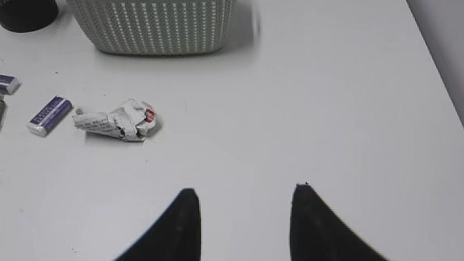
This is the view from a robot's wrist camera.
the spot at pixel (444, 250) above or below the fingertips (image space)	Below.
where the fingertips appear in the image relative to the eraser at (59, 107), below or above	Below.
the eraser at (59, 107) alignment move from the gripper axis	0.202 meters to the left; 0.075 meters down.
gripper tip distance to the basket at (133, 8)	0.374 meters.
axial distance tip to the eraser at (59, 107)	0.308 meters.
